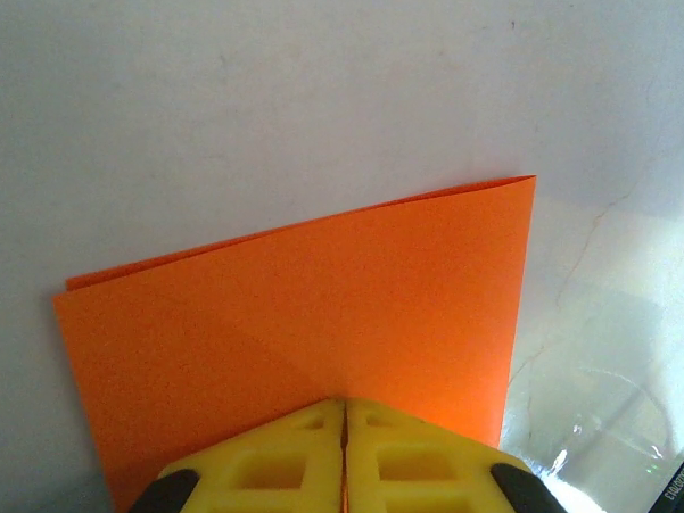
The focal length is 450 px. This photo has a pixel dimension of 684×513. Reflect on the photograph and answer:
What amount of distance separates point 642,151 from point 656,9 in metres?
0.04

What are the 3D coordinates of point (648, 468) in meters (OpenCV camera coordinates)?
(0.199, 0.138, 0.291)

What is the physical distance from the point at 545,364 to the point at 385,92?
11.5 cm

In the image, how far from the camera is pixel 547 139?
0.371 ft

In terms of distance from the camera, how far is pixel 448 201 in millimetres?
95

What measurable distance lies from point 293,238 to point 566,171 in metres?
0.09

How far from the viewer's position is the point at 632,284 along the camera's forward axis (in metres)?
0.18

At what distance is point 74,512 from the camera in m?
0.07

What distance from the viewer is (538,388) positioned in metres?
0.15

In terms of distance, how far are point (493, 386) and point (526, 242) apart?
43 millimetres

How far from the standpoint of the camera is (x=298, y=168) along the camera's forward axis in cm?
7.2

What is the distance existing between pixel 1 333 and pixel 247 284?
0.106 feet

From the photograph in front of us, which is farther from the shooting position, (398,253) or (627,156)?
(627,156)

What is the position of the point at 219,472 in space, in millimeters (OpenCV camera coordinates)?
(-18, 31, 63)

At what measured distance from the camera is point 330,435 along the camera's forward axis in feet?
0.24

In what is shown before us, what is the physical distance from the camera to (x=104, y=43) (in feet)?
0.17

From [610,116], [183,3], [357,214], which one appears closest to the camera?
[183,3]

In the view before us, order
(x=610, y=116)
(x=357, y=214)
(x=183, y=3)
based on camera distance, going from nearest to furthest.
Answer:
(x=183, y=3) → (x=357, y=214) → (x=610, y=116)

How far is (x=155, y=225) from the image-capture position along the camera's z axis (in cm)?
6.0

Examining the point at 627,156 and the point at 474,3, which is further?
the point at 627,156

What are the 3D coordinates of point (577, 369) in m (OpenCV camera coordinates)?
(0.089, 0.042, 0.169)

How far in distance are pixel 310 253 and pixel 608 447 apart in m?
0.22

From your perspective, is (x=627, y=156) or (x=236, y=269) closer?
(x=236, y=269)
